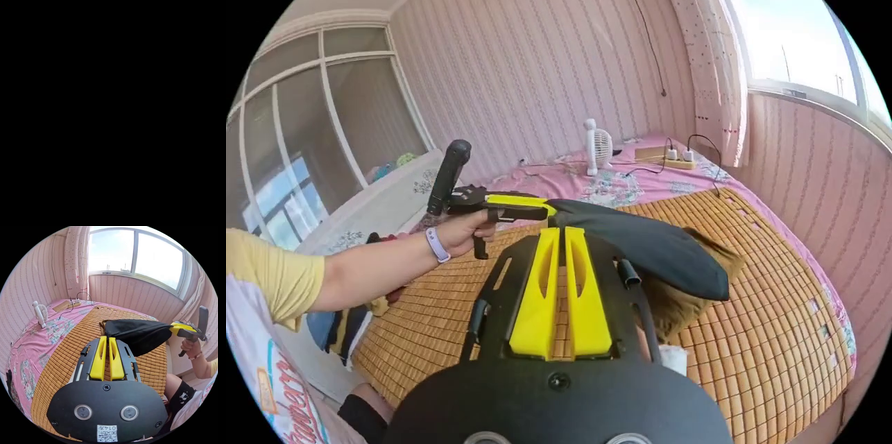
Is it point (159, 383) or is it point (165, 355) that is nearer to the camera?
point (159, 383)

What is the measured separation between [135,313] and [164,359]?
0.54 m

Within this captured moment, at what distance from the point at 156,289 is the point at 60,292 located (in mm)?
1836

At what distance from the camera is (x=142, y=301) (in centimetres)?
99.9

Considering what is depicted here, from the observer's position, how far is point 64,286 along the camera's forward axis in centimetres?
99.9

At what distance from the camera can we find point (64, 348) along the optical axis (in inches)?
15.46

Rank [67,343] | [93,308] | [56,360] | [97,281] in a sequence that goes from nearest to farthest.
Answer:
[56,360], [67,343], [93,308], [97,281]

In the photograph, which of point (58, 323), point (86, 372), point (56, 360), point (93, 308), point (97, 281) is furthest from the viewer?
point (97, 281)

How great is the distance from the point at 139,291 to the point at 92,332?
1036 mm

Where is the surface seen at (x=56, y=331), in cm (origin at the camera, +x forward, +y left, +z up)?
(48.5, 47.6, 3.2)

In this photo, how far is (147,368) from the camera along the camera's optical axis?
32.5 centimetres

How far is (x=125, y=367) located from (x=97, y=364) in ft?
0.11

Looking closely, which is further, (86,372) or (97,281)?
(97,281)

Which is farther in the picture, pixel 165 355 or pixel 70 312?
pixel 70 312

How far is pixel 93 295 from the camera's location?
1.24 meters

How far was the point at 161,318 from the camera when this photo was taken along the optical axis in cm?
105.2

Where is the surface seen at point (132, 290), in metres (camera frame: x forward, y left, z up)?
(0.924, -0.404, 0.756)

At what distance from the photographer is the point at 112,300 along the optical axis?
120.6cm

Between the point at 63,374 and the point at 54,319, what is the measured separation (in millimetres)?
631

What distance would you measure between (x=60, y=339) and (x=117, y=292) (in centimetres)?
114.8

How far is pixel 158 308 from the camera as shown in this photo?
94.0 cm

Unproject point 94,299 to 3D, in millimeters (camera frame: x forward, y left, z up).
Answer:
(1319, 326, 779)

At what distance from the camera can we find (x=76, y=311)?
68.1cm
